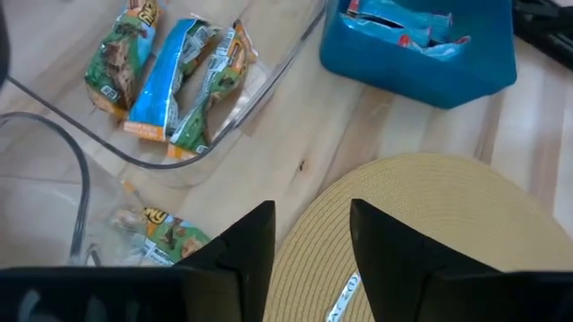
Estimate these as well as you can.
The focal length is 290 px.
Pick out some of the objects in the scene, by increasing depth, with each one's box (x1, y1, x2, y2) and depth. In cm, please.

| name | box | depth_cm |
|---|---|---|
| clear plastic container | [0, 113, 147, 267] | 21.2 |
| green snack bar | [124, 18, 218, 141] | 21.7 |
| green snack bar | [84, 0, 161, 119] | 21.8 |
| green snack bar | [142, 208, 210, 266] | 22.1 |
| green snack bar | [167, 21, 256, 159] | 23.7 |
| clear plastic container | [4, 0, 324, 186] | 24.4 |
| blue plastic bin | [320, 0, 517, 109] | 28.8 |
| round woven placemat | [265, 154, 573, 322] | 29.5 |

